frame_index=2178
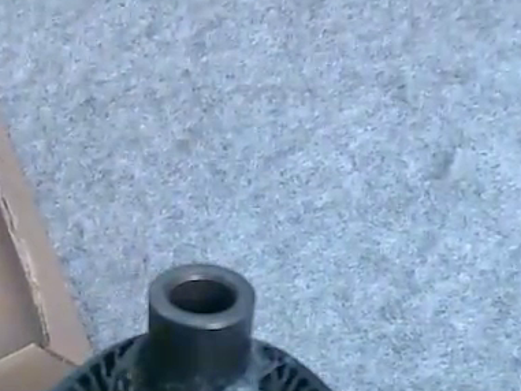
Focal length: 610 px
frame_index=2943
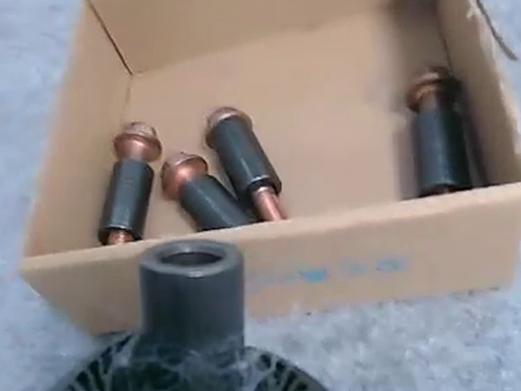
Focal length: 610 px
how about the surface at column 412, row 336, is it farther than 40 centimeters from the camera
Nope.
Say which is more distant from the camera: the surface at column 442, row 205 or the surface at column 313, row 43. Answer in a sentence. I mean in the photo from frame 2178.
The surface at column 313, row 43 lies farther out.
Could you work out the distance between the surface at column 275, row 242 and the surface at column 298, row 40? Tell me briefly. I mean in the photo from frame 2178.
approx 9.6 centimeters
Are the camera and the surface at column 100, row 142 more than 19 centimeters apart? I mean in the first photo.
Yep.
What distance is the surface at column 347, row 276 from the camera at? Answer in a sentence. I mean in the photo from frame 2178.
The camera is 22.8 centimeters from the surface at column 347, row 276.
